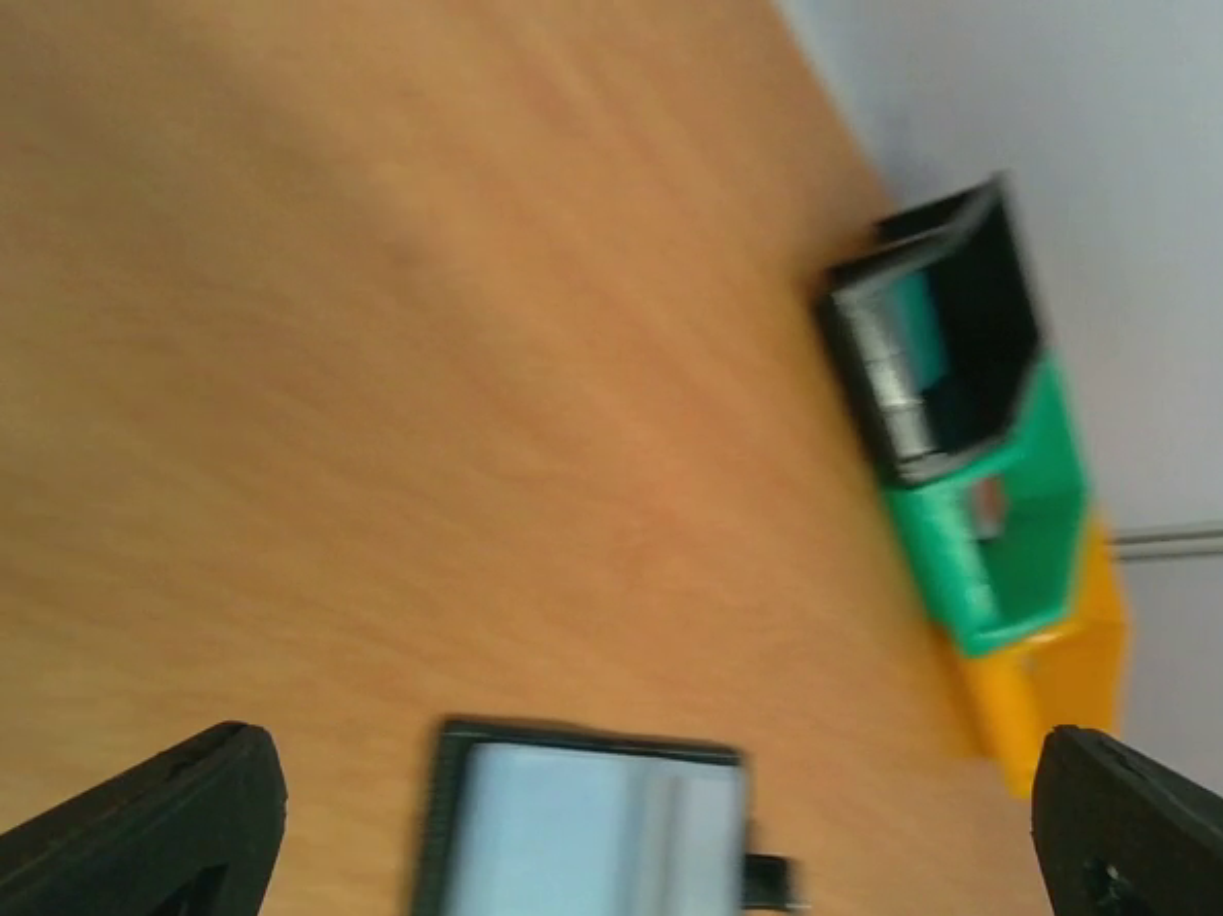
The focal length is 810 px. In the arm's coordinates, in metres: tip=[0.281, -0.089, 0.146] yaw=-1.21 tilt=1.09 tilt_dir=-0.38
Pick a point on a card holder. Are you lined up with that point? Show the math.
Card holder: at (587, 865)
Going straight down, the gripper lands at: (172, 732)
Error right in the picture ≈ 0.125 m
Error up in the picture ≈ -0.043 m
Picture right, in the arm's axes = (cos(yaw), sin(yaw)) = (cos(-1.21), sin(-1.21)) = (0.353, -0.936)
Picture up, in the arm's axes = (-sin(yaw), cos(yaw)) = (0.936, 0.353)
Move = error right × picture right + error up × picture up = 0.125 × (0.353, -0.936) + (-0.043) × (0.936, 0.353) = (0.004, -0.132) m
Goal = tip + move = (0.281, -0.089) + (0.004, -0.132) = (0.285, -0.221) m
Distance to move = √(0.004² + (-0.132)²) = 0.132 m
Lined up (within 0.02 m)? 0.132 ≥ 0.02, so no
